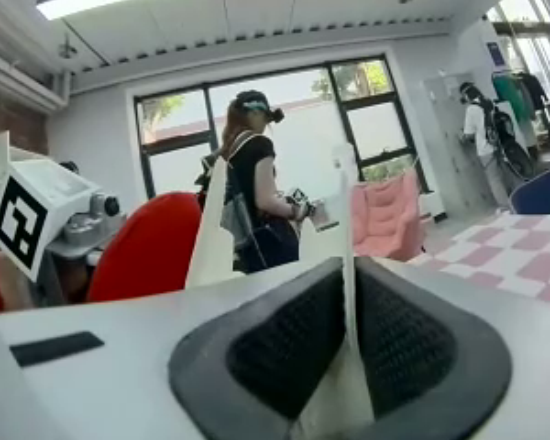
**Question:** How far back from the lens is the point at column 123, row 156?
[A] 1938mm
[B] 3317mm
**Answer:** [B] 3317mm

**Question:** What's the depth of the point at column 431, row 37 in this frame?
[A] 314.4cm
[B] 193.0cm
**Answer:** [A] 314.4cm

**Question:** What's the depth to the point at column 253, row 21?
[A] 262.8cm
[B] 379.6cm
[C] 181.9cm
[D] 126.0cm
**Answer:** [A] 262.8cm

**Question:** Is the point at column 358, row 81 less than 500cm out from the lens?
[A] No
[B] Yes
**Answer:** [B] Yes

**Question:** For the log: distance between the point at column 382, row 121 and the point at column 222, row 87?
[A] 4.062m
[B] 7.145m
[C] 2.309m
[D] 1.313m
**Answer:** [C] 2.309m

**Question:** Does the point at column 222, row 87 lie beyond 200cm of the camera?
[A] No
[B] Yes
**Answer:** [B] Yes

